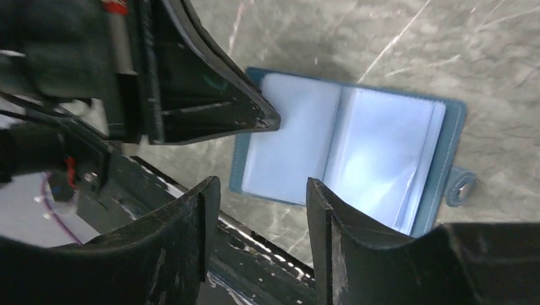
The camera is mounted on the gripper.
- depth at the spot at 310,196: 12.1 cm.
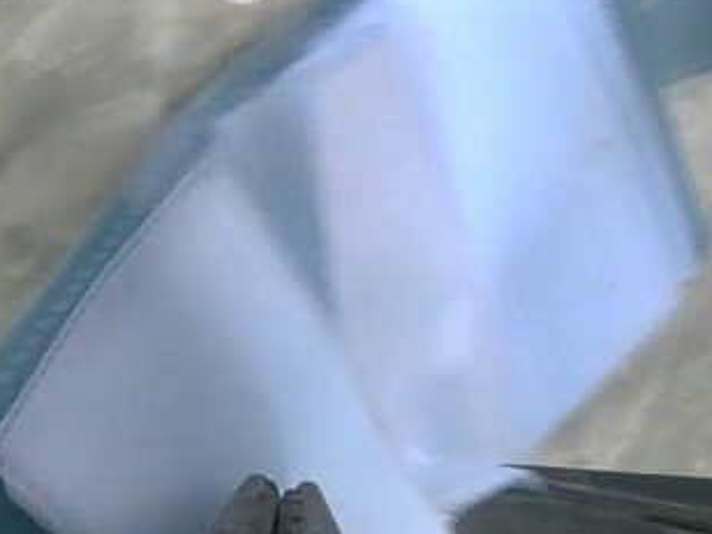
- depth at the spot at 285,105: 15.6 cm.
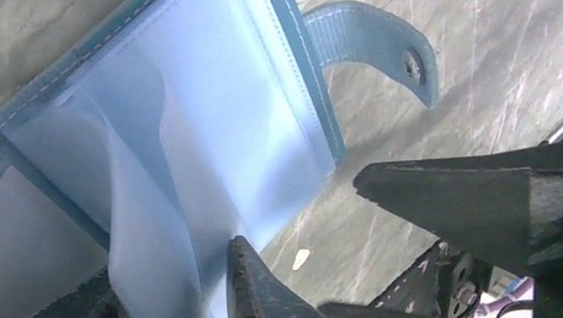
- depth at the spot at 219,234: 14.8 cm.
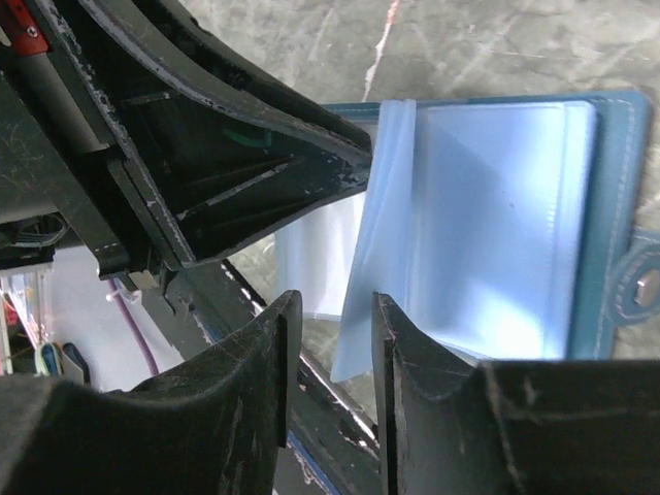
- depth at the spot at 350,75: 21.1 cm.
